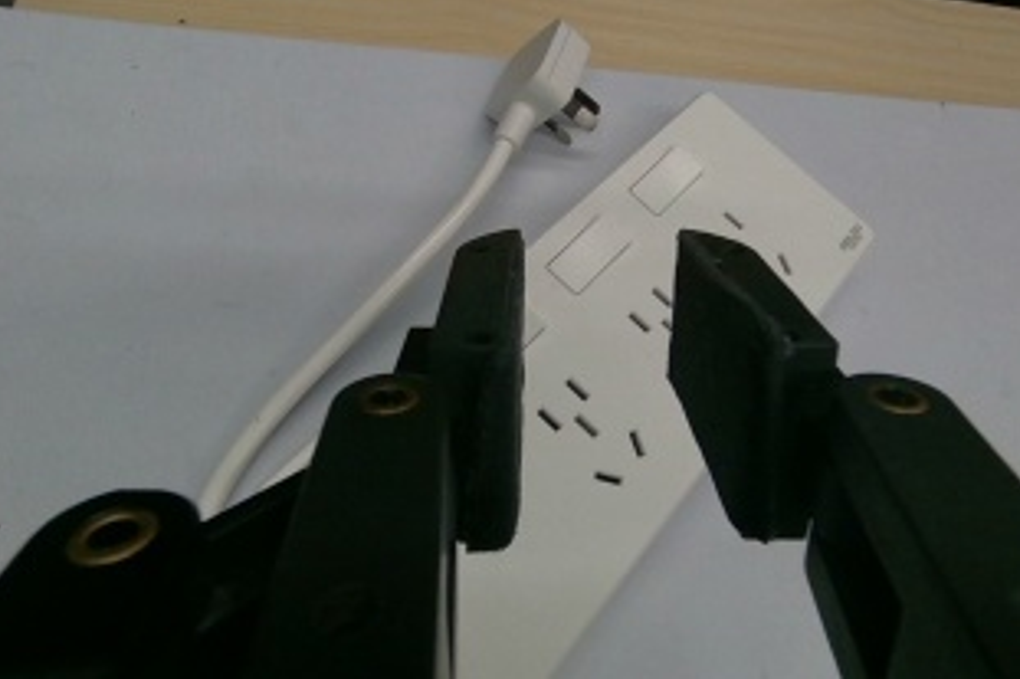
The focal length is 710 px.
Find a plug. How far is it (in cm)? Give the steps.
Pixel: (539, 96)
Endpoints: (493, 93), (581, 78)
Apparent span = sqrt((581 - 493)**2 + (93 - 78)**2) = 89 px
Actual span ~ 3.4 cm
Distance from the camera = focal length * actual span / apparent span = 710 * 3.4 / 89 = 27.1 cm
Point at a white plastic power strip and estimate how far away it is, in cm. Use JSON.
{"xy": [706, 178], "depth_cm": 25.5}
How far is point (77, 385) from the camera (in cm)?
20.1
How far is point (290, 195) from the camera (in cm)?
24.2
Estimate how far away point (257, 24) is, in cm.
29.4
